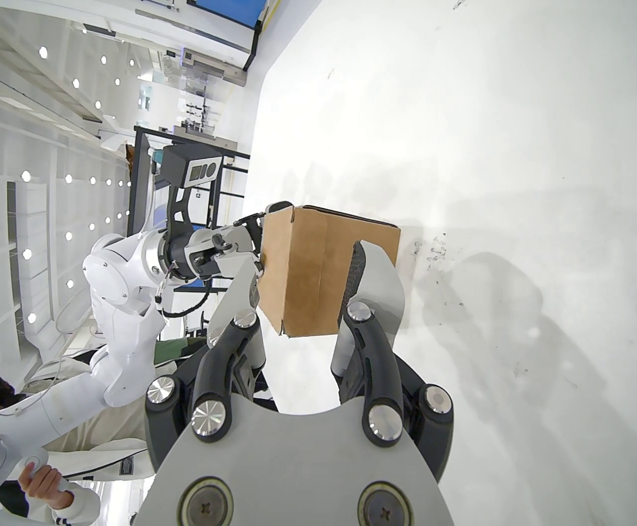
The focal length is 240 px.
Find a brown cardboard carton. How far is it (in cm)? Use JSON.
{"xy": [308, 243], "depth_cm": 15.0}
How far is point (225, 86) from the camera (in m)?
4.024
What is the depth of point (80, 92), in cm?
369.6
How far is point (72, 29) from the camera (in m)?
3.197
